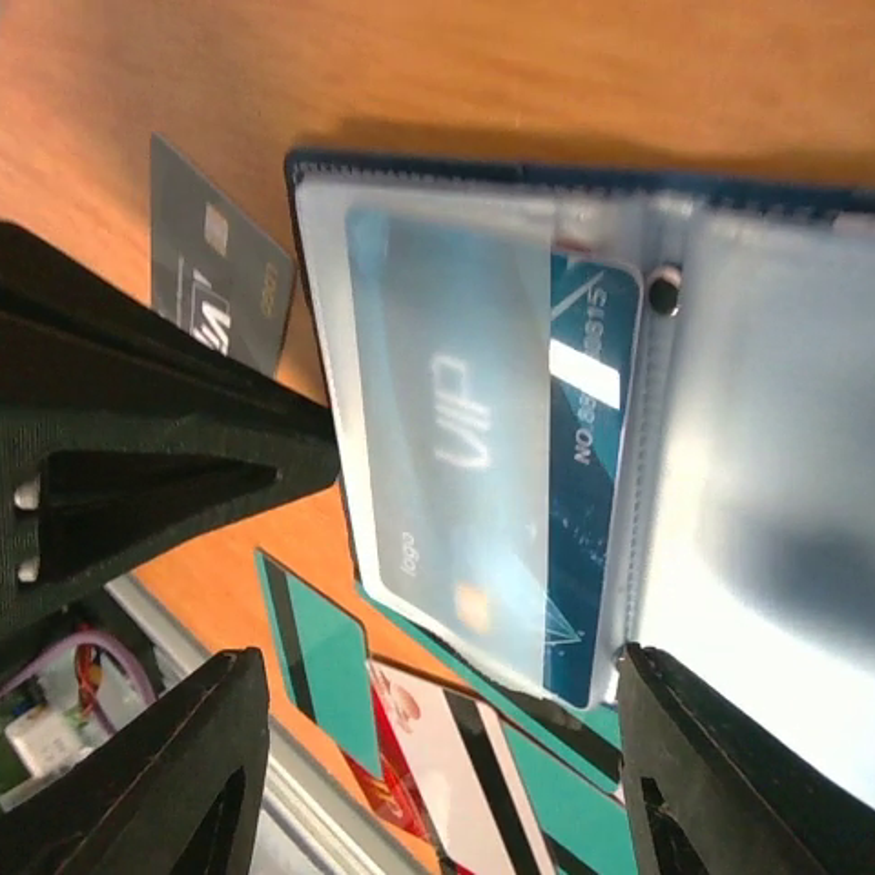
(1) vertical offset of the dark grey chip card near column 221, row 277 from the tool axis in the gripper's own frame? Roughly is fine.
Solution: Go 0.03 m up.
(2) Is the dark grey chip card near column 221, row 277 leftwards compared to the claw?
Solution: yes
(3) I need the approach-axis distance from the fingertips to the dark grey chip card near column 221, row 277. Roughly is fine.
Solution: 0.11 m or so.
